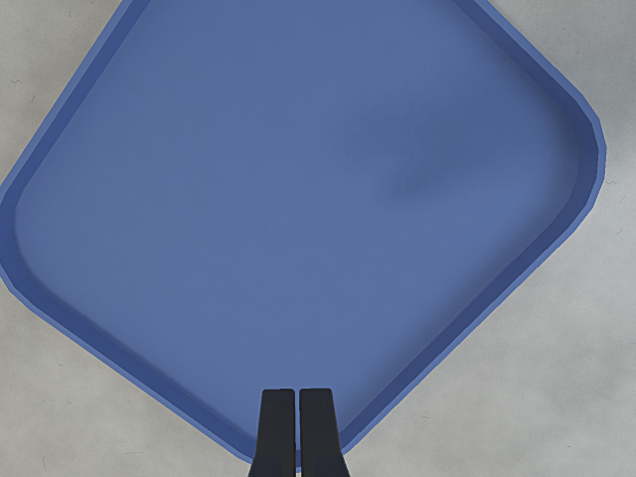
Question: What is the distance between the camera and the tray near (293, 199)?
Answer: The estimated depth of the tray near (293, 199) from the camera is 9.8 inches.

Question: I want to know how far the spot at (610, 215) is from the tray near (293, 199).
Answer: The 3D distance between the spot at (610, 215) and the tray near (293, 199) comes to 7.7 inches.

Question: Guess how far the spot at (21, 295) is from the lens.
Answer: The depth of the spot at (21, 295) is 9.4 inches.

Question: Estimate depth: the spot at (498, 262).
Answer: The spot at (498, 262) lies at roughly 10.4 inches from the camera.

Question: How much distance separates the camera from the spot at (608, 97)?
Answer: Seen from the camera, the spot at (608, 97) lies at a depth of 9.8 inches.

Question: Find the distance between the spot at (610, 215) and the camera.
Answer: The camera sees the spot at (610, 215) at a depth of 10.4 inches.

